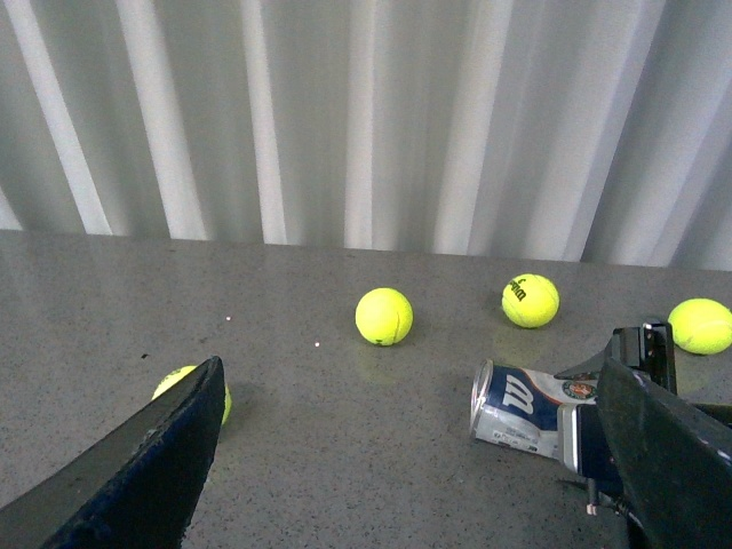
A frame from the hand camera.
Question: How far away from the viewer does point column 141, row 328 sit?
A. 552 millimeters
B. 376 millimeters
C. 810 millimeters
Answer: A

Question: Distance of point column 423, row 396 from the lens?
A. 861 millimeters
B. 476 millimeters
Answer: B

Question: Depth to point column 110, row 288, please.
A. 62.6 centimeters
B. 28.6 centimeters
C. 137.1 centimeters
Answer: A

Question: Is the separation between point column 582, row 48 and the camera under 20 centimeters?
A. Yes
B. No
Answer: B

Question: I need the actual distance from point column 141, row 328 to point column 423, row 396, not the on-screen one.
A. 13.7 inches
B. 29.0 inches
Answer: A

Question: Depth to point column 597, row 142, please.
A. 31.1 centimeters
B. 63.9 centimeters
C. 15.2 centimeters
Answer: B

